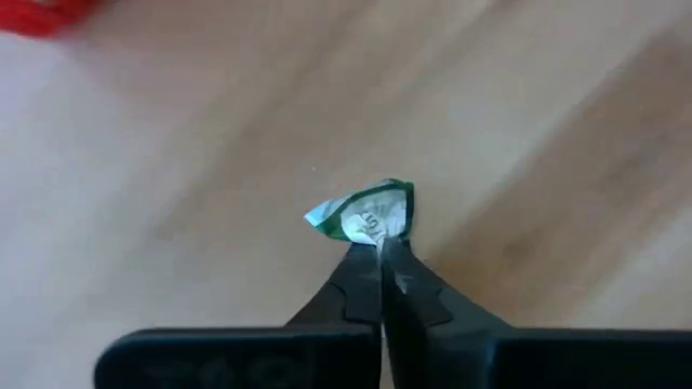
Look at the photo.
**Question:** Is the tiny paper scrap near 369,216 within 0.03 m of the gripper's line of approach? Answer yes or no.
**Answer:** Yes

